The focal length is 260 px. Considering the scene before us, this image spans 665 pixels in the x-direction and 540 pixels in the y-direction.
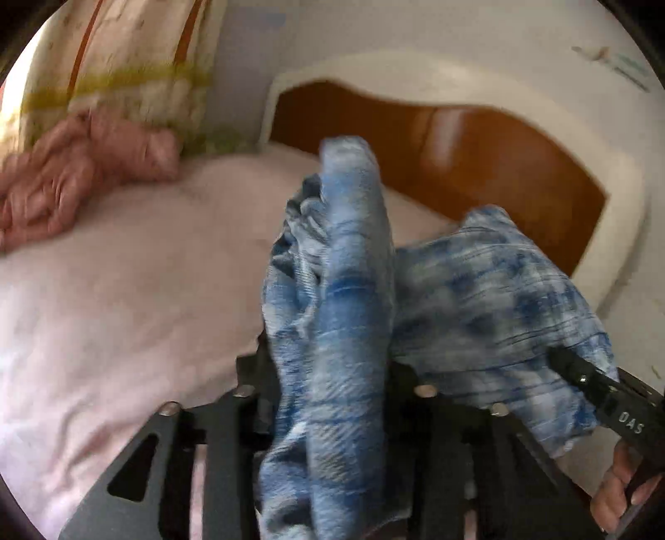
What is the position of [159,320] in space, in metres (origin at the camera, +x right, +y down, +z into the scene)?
(-0.206, 0.052, 0.253)

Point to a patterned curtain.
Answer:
[125, 70]

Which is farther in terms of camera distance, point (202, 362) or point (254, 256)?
point (254, 256)

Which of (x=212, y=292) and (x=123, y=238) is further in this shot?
(x=123, y=238)

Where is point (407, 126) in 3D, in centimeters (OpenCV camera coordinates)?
(20.4, -40.2, 58.1)

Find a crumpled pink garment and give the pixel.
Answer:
[79, 178]

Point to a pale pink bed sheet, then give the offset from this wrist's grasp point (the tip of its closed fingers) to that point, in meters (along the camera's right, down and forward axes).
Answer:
(136, 291), offset (-0.266, -0.014, 0.146)

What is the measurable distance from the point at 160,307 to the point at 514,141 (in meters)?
0.71

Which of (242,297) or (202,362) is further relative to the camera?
(242,297)

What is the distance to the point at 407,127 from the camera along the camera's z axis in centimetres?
58.1

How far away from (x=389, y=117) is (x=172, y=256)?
0.65 metres

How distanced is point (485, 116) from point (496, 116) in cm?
2.8

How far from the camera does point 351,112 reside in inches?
27.65

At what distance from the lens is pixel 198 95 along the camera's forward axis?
29.07 inches

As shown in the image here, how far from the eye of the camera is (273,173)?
0.49 metres

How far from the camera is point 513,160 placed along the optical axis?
406 millimetres

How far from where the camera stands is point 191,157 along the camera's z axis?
80.8 cm

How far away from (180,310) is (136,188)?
533mm

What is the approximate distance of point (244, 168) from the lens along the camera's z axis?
1.700 feet

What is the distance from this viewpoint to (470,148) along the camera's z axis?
0.47m
